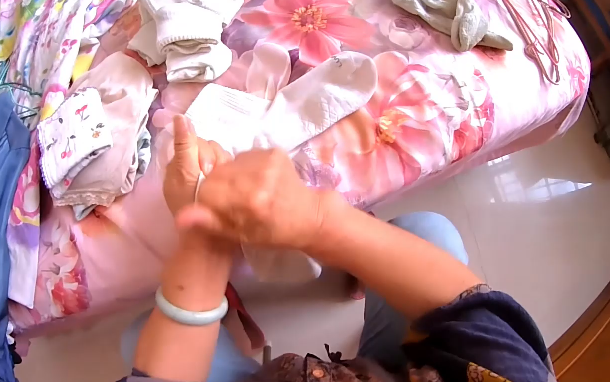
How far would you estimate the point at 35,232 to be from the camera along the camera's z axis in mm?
305

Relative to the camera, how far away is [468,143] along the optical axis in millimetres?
365

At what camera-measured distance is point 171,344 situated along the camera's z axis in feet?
0.85

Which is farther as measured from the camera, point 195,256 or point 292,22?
point 292,22

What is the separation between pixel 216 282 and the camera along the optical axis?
286 mm

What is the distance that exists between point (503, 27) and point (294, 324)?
2.827ft

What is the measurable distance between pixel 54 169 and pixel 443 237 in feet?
1.56

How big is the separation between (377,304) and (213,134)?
0.31 metres

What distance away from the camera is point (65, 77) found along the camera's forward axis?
1.115 ft

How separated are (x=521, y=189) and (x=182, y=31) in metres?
2.86

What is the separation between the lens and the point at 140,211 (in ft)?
1.09

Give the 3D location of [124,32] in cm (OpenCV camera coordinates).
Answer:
(-28.5, -27.1, 39.4)

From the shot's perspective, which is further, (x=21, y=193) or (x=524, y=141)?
(x=524, y=141)

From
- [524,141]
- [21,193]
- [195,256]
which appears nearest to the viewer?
[195,256]

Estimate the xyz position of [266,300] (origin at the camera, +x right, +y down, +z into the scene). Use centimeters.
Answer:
(-10.1, 30.3, 80.4)

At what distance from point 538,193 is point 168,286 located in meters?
2.77

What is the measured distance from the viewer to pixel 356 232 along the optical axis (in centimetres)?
28.0

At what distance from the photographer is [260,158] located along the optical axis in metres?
0.25

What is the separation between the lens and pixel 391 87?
1.157ft

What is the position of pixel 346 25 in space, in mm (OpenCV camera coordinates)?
(66, -232, 386)

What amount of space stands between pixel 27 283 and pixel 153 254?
237mm

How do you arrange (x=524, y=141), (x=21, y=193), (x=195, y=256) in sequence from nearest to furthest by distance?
(x=195, y=256), (x=21, y=193), (x=524, y=141)
